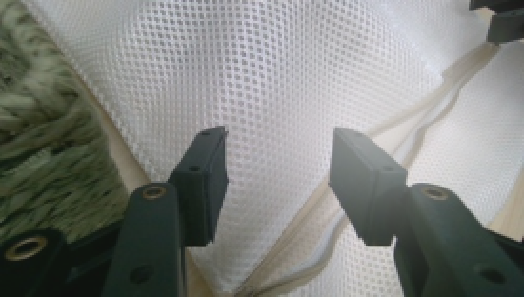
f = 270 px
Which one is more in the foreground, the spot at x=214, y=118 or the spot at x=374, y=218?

The spot at x=374, y=218.

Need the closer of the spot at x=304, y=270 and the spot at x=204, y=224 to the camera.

The spot at x=204, y=224.

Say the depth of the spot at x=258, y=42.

About 16.0 cm.

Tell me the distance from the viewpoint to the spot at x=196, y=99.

About 15.9 cm.

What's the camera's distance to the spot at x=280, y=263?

About 15.5 cm.

